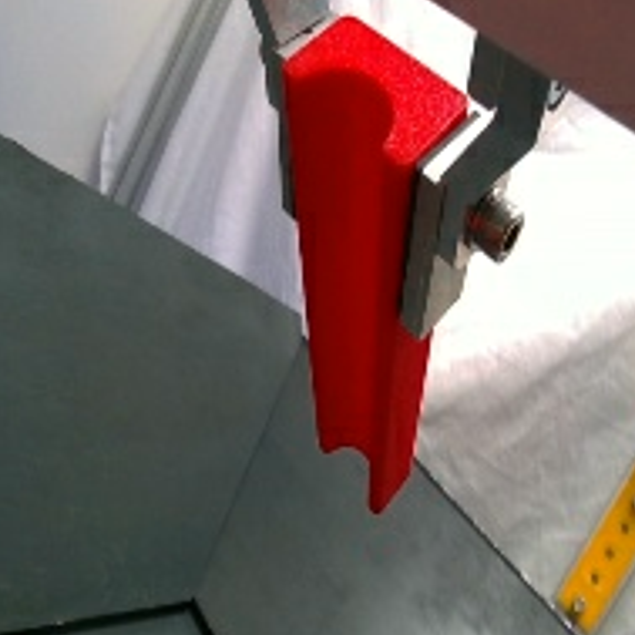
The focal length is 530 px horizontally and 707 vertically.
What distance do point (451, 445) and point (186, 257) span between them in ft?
0.940

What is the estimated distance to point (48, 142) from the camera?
82.7 centimetres

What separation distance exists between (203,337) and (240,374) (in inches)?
1.86

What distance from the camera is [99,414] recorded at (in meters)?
0.336

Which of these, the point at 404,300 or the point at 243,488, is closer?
the point at 404,300

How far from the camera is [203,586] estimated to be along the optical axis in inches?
15.23

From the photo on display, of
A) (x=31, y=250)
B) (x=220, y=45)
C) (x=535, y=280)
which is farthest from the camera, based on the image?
(x=220, y=45)

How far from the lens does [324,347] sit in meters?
0.179

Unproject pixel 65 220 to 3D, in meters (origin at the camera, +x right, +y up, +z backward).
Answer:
(-0.158, 0.045, -0.335)

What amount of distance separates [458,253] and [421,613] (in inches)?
12.74

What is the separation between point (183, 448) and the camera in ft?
1.284

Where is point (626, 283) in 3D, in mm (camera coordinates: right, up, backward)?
(279, 23, -466)

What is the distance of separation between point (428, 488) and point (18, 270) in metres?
0.324

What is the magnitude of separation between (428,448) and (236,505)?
0.664 ft

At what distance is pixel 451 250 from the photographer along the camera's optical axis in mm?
107

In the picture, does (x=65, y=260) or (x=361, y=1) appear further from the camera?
(x=361, y=1)

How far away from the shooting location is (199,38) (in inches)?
32.65

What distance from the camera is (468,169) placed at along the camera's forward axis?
0.102m

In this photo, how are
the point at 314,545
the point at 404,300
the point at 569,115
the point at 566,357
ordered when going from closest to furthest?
the point at 404,300 → the point at 314,545 → the point at 566,357 → the point at 569,115

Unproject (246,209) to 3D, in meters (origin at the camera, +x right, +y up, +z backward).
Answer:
(-0.098, 0.112, -0.742)

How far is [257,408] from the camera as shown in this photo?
47.1 cm

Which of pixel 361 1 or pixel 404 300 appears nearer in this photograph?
pixel 404 300

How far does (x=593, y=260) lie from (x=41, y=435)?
46.5 centimetres
